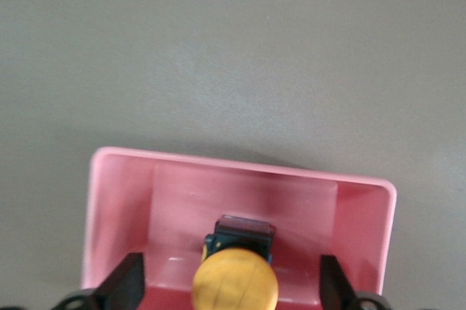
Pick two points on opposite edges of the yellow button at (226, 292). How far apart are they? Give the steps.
Actual size ~ 3.7 cm
Edges: (192, 292), (277, 292)
Size in pixels = 277 - 192 = 85 px
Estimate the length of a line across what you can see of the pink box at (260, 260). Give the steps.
Actual size ~ 14.1 cm
Edges: (86, 240), (383, 274)
Size in pixels = sqrt((383 - 86)**2 + (274 - 240)**2) = 299 px
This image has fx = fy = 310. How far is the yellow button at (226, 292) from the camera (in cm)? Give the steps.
Depth = focal length * actual size / size in pixels = 310 * 3.7 / 85 = 13.5 cm
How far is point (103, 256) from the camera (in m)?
0.155
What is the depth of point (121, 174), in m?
0.165
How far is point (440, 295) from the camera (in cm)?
22.1
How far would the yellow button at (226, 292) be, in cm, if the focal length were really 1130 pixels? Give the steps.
Depth = focal length * actual size / size in pixels = 1130 * 3.7 / 85 = 49.2 cm
